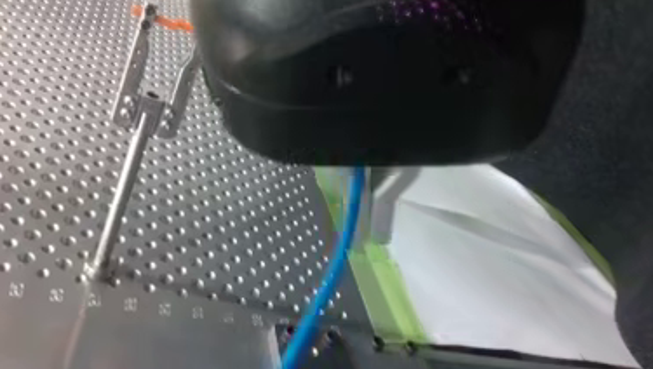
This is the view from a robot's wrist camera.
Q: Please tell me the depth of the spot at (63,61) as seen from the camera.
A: Around 0.502 m.
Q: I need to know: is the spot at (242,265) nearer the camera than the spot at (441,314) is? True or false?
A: True.
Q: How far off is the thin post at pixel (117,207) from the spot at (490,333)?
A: Around 0.328 m.
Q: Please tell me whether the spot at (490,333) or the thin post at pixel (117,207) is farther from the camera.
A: The spot at (490,333).
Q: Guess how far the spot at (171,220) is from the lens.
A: Around 0.388 m.
